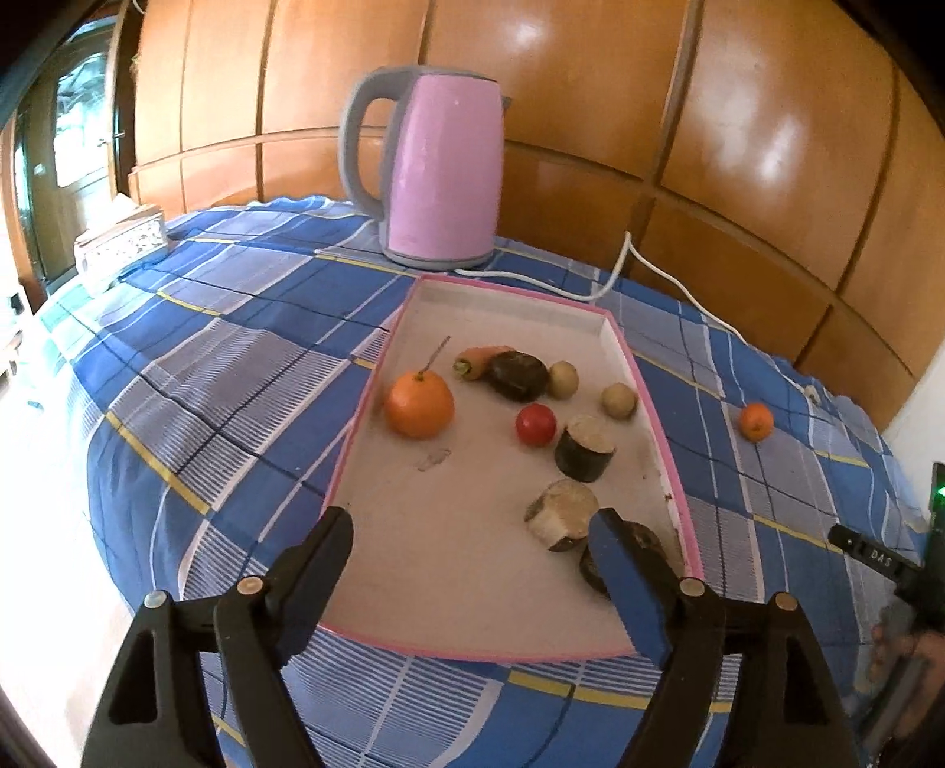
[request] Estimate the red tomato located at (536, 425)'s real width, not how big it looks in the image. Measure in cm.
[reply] My estimate is 2.4 centimetres.
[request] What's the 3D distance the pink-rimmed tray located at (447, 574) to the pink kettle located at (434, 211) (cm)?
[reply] Looks like 34.0 centimetres.
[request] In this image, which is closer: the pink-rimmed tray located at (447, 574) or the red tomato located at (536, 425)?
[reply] Should be the pink-rimmed tray.
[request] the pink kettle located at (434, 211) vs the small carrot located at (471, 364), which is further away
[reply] The pink kettle, I'd say.
